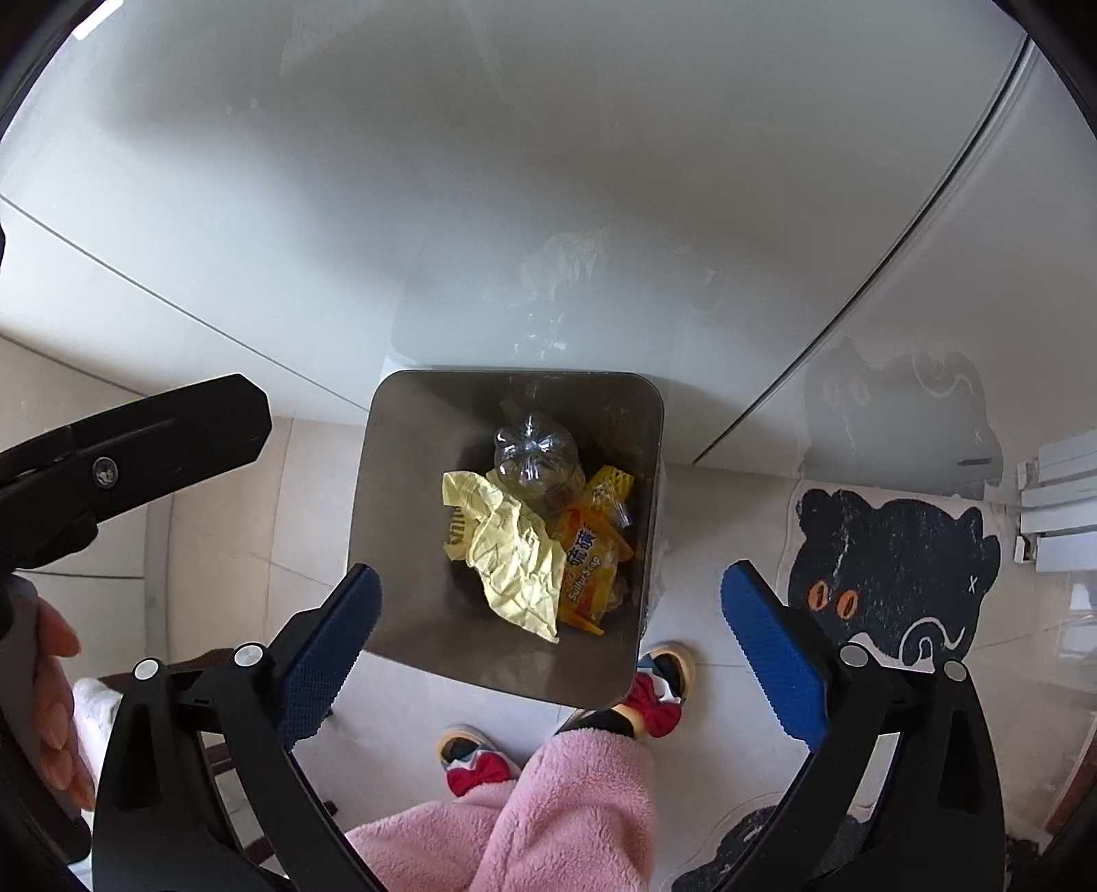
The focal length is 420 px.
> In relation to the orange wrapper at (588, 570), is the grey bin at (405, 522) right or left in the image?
Left.
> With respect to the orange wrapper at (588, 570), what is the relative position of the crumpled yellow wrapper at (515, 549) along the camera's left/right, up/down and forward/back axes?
2.2 inches left / 0.8 inches up / 0.6 inches back.
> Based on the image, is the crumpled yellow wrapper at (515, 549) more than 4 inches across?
No.
